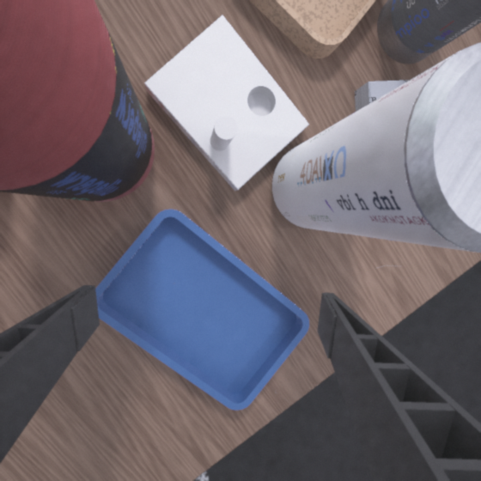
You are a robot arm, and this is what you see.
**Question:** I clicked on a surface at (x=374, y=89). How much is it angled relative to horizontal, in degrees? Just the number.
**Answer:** 1

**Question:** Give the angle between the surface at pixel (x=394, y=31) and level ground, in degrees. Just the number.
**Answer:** 89

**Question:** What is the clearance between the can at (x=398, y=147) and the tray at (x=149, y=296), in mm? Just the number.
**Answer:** 38

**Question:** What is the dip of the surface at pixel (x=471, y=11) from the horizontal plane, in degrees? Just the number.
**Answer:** 90

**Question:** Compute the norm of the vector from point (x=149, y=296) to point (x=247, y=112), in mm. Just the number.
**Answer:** 123

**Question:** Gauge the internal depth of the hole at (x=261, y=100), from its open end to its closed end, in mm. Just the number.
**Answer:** 11

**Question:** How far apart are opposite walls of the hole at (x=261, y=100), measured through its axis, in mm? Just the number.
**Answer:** 17

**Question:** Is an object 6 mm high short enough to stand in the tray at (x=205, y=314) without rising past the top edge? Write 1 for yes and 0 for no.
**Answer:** 1

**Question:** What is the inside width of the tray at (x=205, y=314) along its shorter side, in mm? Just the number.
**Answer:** 66

